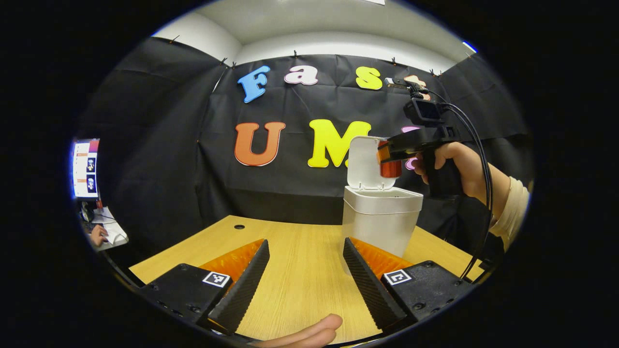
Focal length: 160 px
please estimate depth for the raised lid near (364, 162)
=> 46.7 centimetres
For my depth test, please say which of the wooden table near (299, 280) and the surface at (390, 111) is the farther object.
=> the surface at (390, 111)
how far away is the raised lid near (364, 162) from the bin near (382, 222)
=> 24.1 centimetres
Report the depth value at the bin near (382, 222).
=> 29.3 centimetres
